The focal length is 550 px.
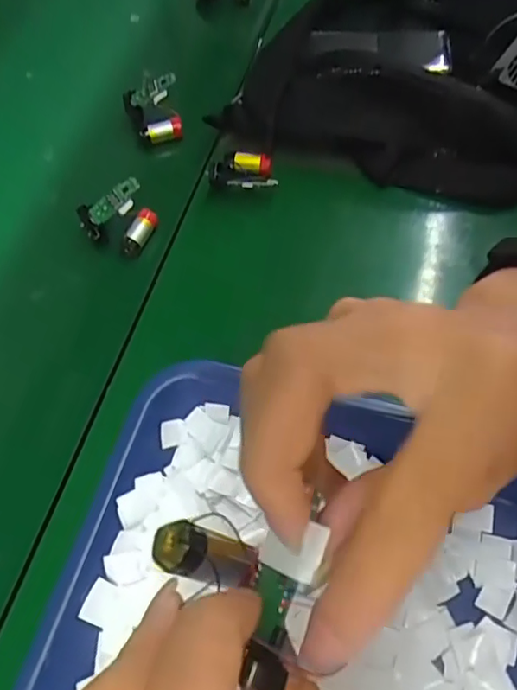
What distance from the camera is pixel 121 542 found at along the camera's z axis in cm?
28.8

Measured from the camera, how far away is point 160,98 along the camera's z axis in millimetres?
466

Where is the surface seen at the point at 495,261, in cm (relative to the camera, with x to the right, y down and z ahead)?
(10.5, -3.7, 24.4)

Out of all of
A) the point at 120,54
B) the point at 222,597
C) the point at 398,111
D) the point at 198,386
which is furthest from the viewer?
the point at 120,54

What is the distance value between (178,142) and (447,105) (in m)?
0.229

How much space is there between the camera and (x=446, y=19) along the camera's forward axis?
1.714 feet

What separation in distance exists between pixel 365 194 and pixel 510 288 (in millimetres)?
221

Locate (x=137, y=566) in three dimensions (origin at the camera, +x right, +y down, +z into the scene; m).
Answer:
(-0.064, 0.116, 0.288)

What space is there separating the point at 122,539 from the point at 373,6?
542mm

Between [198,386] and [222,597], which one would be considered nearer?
[222,597]

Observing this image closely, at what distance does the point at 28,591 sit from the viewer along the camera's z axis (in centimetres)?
42.2

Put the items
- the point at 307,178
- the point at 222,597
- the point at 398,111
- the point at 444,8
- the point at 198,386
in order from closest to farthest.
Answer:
the point at 222,597 < the point at 198,386 < the point at 398,111 < the point at 307,178 < the point at 444,8

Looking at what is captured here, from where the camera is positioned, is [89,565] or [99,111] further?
[99,111]

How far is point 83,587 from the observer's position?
0.278 m

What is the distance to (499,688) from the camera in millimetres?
259

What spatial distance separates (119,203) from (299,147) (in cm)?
15.0

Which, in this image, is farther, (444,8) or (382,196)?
(444,8)

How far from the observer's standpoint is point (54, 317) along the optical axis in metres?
0.414

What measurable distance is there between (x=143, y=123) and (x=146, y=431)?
0.971 ft

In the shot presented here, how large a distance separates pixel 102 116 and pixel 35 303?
20.6 cm

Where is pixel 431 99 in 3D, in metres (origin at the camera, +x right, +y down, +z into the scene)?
(0.119, -0.169, 0.378)

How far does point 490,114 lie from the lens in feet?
1.251

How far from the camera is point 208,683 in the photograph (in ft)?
0.346
